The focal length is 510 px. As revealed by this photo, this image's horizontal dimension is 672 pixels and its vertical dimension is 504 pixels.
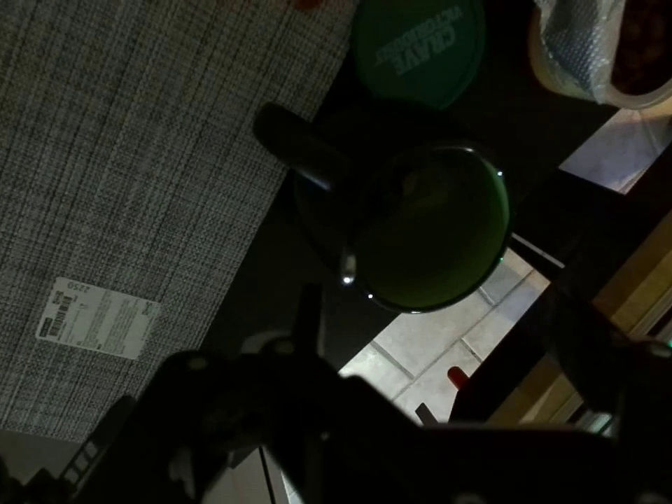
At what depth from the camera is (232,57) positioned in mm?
282

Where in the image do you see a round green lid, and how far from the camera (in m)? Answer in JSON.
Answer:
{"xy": [421, 55], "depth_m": 0.310}

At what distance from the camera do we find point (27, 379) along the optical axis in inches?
12.70

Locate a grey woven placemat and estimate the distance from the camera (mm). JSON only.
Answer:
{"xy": [120, 175], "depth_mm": 290}

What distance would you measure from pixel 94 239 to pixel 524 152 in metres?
0.292

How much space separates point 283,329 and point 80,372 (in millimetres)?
133

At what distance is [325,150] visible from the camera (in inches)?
9.00

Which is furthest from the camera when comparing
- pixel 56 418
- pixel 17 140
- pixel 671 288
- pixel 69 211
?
pixel 671 288

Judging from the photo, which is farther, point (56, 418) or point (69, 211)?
point (56, 418)

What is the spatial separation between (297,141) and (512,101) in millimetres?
192

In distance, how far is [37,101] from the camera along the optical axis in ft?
0.861

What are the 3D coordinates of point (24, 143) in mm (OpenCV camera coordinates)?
(-161, -56, 268)

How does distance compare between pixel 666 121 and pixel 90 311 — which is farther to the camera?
pixel 666 121

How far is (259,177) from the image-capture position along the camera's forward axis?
1.036 ft

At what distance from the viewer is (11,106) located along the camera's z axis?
0.259 metres

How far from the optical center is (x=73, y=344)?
1.057 feet

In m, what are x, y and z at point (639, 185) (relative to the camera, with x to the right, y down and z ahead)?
(0.320, -0.070, 0.539)

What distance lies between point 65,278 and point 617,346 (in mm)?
289

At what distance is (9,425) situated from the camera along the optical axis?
0.331 m
